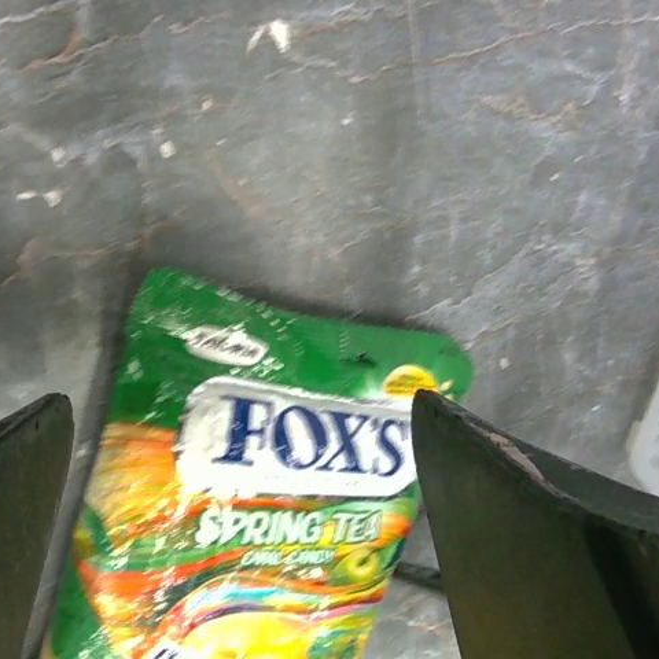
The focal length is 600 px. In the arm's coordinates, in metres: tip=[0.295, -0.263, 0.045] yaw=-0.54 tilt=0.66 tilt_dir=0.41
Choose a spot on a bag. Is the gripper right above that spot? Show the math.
Bag: pixel (250, 501)
Going straight down, the gripper lands at: (212, 374)
Offset right in the image: about 0.008 m
Offset up in the image: about -0.038 m
Image right, in the arm's axes = (cos(yaw), sin(yaw)) = (cos(-0.54), sin(-0.54)) = (0.858, -0.514)
Image up, in the arm's axes = (-sin(yaw), cos(yaw)) = (0.514, 0.858)
Move = offset right * image right + offset up * image up = 0.008 * (0.858, -0.514) + (-0.038) * (0.514, 0.858) = (-0.013, -0.037) m
Target = tip + move = (0.295, -0.263) + (-0.013, -0.037) = (0.282, -0.300) m
Length of the move = sqrt((-0.013)^2 + (-0.037)^2) = 0.039 m
Lined up (within 0.02 m)? 0.039 >= 0.02, so no
